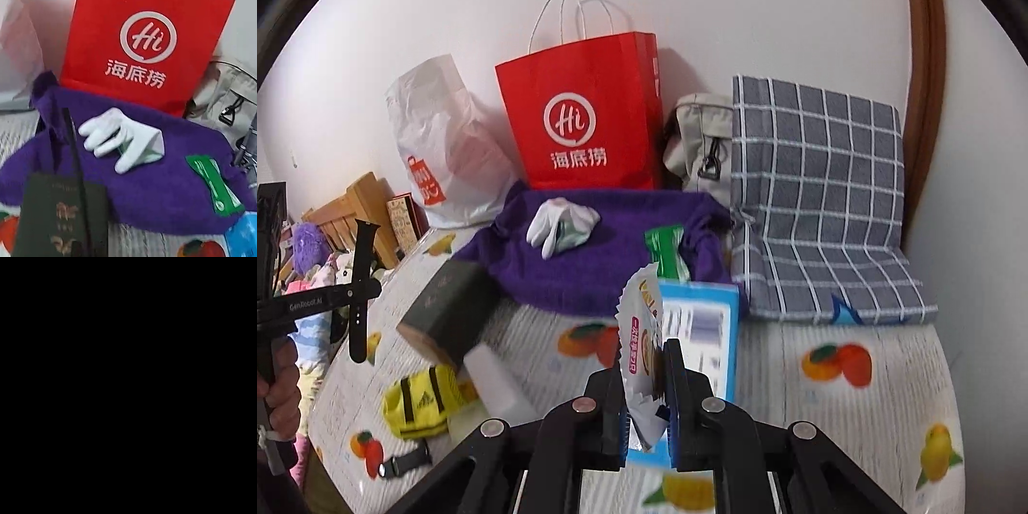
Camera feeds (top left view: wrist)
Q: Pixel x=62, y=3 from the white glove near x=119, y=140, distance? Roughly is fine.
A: roughly 28 cm
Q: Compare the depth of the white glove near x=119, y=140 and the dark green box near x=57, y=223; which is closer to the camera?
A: Going with the dark green box.
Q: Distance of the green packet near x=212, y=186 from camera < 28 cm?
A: no
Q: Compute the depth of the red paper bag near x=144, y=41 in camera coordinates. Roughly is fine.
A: 37 cm from the camera.
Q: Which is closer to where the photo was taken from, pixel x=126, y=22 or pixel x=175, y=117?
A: Pixel x=126, y=22, by the look of it.
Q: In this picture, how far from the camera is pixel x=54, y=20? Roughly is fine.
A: About 44 cm from the camera.
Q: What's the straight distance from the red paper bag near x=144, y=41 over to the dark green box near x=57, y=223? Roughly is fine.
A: That's roughly 29 cm.
